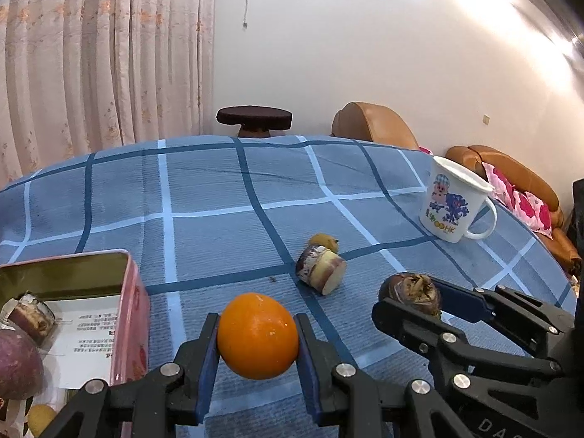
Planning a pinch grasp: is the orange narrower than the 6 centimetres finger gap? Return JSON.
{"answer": true}
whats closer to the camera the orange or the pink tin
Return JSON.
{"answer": "orange"}
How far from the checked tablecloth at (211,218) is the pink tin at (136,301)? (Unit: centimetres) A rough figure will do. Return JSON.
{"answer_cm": 15}
